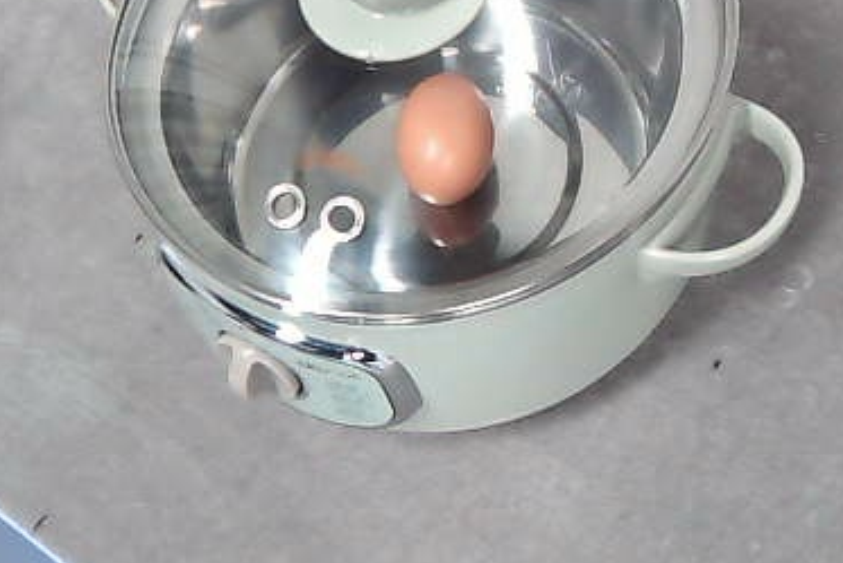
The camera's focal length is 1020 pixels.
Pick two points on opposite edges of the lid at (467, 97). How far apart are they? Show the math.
Real size ~ 23.5 cm
Edges: (109, 97), (724, 97)
Size in the image = 724 - 109 = 615 px
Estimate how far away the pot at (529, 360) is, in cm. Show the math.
Real size ~ 25.5 cm
Edges: (116, 154), (803, 154)
Size in the image = 803 - 116 = 687 px
Distance = focal length * real size / size in the image = 1020 * 25.5 / 687 = 37.9 cm
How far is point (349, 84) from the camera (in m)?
0.511
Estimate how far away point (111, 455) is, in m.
0.504
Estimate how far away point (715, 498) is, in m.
0.447
